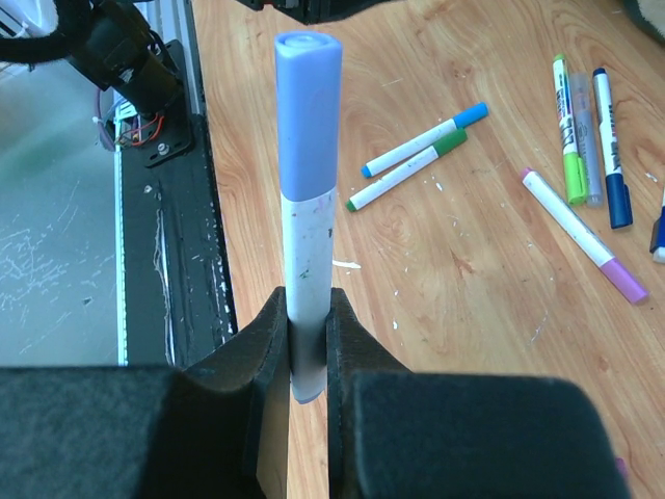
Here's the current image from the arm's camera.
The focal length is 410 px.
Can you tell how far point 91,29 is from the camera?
Approx. 38 centimeters.

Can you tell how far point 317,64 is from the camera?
Approx. 7 centimeters.

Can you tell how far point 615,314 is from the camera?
Approx. 27 centimeters.

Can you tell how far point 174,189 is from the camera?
Approx. 46 centimeters.

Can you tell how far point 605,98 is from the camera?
Approx. 32 centimeters.

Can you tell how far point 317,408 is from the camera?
Approx. 32 centimeters.

